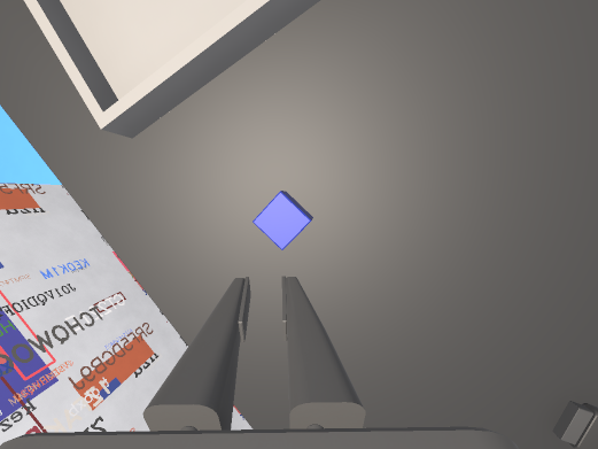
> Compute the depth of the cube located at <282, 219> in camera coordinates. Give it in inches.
It's about 7.2 inches away.
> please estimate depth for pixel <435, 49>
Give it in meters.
The depth is 0.191 meters.
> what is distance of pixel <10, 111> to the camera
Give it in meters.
Pixel <10, 111> sits about 0.219 meters away.
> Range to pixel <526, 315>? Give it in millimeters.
It's roughly 202 millimeters from the lens.
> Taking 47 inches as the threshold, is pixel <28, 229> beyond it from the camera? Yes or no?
No
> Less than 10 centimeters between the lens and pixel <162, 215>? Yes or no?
No
